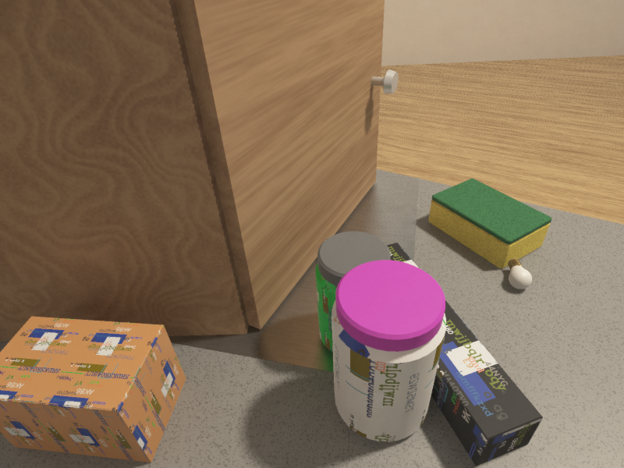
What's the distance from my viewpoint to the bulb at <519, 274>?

40.8 cm

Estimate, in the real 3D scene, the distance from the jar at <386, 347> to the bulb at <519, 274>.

24.1 cm

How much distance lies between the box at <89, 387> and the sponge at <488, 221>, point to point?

40.4 cm

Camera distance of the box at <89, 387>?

27.0 cm

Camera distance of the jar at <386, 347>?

23.5 cm

